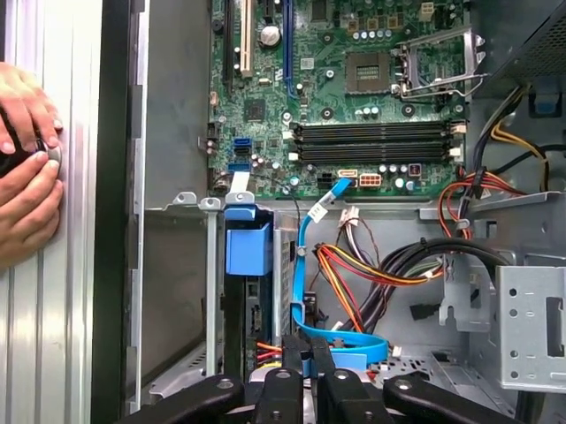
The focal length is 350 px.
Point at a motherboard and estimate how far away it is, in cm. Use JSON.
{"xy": [331, 90], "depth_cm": 33.6}
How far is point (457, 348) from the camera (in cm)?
32.1
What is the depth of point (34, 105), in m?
0.38
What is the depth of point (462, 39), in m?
0.31
